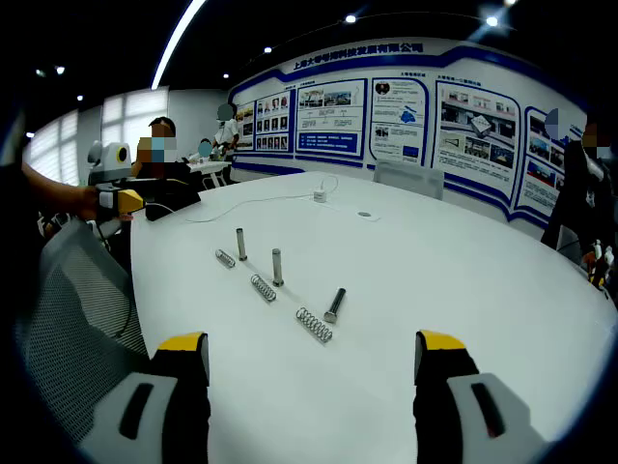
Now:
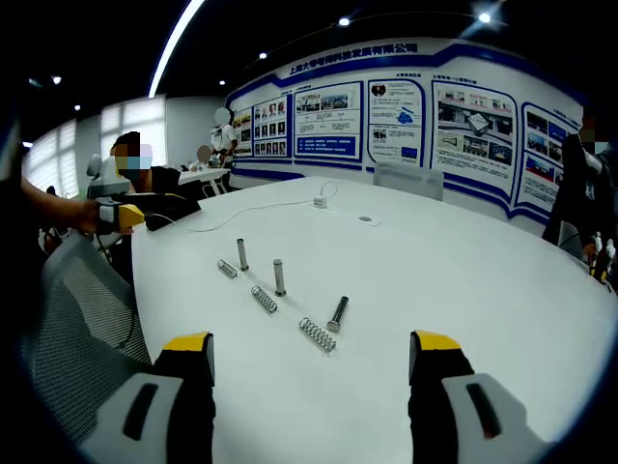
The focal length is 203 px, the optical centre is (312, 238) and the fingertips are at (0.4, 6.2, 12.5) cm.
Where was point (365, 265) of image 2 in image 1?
[363, 258]
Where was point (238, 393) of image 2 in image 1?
[233, 387]
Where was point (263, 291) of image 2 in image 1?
[262, 280]
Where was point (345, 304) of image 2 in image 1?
[343, 296]
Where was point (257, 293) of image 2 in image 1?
[256, 282]
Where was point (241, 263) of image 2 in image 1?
[240, 253]
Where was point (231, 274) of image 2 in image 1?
[229, 263]
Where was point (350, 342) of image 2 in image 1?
[347, 333]
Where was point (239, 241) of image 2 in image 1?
[239, 230]
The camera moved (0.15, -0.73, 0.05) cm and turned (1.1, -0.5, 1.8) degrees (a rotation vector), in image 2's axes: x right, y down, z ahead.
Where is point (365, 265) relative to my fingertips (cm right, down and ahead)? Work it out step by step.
Match in image 1: (363, 258)
Lens distortion: small
Corrected for the turn = (363, 258) rotated by (-1.1, 0.5, -1.8) degrees = (366, 260)
Shift in y = 260 − 265 = -5 px, too small to triangulate
Estimated depth ≈ 36.9 cm
Right of the camera ≈ 9.9 cm
Down from the camera ≈ 4.9 cm
Offset = (right, down, depth) − fingertips = (9.9, 4.9, 36.9) − (0.4, 6.2, 12.5) = (9.5, -1.3, 24.4) cm
Between the fingers? no
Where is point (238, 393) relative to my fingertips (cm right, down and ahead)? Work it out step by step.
Match in image 1: (233, 387)
Lens distortion: too large to triangulate
Estimated depth ≈ 14.8 cm
Right of the camera ≈ -7.4 cm
Down from the camera ≈ 15.4 cm
Offset = (right, down, depth) − fingertips = (-7.4, 15.4, 14.8) − (0.4, 6.2, 12.5) = (-7.8, 9.2, 2.3) cm
Between the fingers? no
